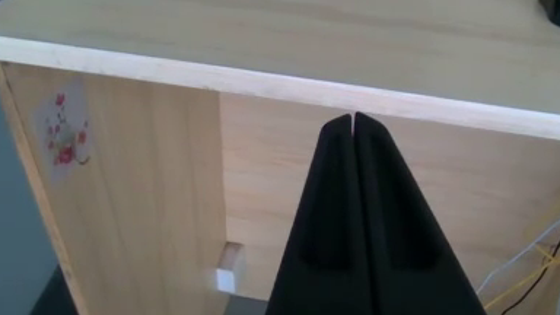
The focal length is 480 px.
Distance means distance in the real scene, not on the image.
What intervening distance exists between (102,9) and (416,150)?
0.640 m

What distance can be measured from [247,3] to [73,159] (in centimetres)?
22.5

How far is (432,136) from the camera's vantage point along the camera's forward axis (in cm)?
83.9

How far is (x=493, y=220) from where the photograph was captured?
939 millimetres

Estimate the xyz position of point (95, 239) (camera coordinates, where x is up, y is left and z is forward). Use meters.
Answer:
(-0.090, 0.200, 0.526)

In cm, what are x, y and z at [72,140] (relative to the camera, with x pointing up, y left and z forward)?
(1.5, 19.5, 45.5)

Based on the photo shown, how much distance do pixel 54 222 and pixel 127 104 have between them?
152mm

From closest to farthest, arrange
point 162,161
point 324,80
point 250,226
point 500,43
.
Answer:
point 324,80, point 500,43, point 162,161, point 250,226

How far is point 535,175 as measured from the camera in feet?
2.783

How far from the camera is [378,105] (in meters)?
0.293

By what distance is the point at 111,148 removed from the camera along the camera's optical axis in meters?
0.521

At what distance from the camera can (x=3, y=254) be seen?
1.352 metres

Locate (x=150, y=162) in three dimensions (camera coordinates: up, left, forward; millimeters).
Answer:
(-8, 168, 622)

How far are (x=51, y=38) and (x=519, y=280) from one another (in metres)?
1.023

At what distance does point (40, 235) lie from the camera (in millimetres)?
1376

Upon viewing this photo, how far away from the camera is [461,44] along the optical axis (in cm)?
34.9

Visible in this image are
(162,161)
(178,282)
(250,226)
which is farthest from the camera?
(250,226)

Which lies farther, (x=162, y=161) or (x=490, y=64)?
(x=162, y=161)

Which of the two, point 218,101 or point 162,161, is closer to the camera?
point 162,161

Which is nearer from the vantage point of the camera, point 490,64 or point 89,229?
point 490,64

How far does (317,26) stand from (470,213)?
2.332 ft

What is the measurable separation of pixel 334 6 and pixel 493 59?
0.138 metres

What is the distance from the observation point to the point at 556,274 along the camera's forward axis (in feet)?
3.040
